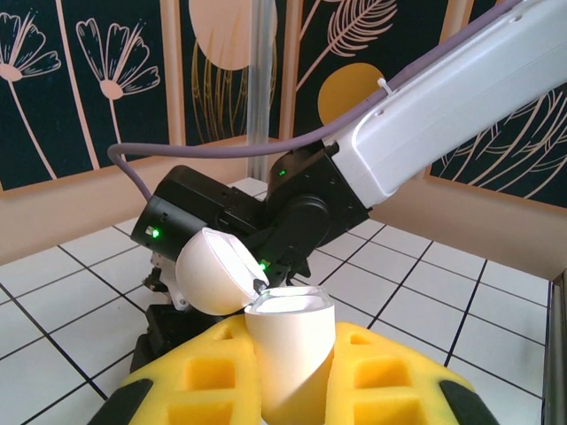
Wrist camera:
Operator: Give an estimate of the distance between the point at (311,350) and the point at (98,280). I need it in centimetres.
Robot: approximately 53.4cm
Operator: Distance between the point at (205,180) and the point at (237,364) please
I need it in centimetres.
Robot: approximately 22.5cm
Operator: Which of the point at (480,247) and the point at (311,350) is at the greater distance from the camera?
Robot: the point at (480,247)
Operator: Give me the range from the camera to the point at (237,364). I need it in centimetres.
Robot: approximately 6.9cm
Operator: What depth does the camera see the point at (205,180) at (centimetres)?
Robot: approximately 28.0cm
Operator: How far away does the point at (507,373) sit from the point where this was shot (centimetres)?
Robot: approximately 41.6cm
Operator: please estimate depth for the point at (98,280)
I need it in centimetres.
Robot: approximately 52.2cm
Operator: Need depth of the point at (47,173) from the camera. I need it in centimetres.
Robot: approximately 56.3cm
